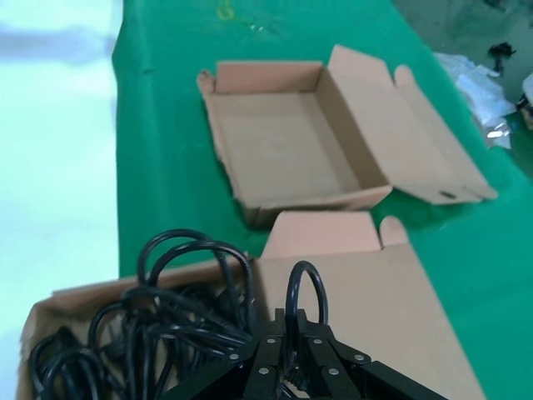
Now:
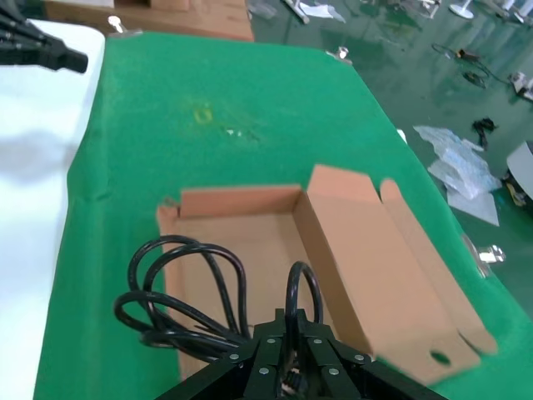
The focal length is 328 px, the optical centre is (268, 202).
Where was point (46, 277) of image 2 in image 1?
[110, 134]
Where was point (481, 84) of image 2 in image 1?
[501, 7]
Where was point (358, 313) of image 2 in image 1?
[377, 158]
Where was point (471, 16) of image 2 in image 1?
out of view
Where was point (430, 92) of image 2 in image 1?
[446, 18]
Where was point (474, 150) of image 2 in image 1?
[489, 76]
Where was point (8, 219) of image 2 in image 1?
[70, 92]
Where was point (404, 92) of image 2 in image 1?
[417, 19]
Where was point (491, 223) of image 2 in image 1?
[502, 147]
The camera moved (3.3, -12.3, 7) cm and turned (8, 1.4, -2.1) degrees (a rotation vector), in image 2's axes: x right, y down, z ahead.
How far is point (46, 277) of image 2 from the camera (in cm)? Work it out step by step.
Match in image 1: (110, 134)
Lens distortion: small
With the camera's turn undone = (110, 134) rotated by (-8, -1.4, 2.1) degrees = (105, 174)
Parallax in y = 174 - 277 = -103 px
Pixels from centre = 174 - 202 = -28 px
Depth = (focal length * move down - pixels from centre * move ahead) / parallax = (328 * (-12.3) - (-28) * 7) / (-103) = (-4034.4 - (-196)) / (-103) = -3838.4 / (-103) = 37.3 cm
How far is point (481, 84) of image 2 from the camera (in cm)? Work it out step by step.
Match in image 1: (501, 7)
Lens distortion: small
With the camera's turn undone = (501, 7) rotated by (-8, -1.4, 2.1) degrees = (480, 75)
Parallax in y = 75 - 84 = -9 px, too small to triangulate
Depth ≈ 302.8 cm
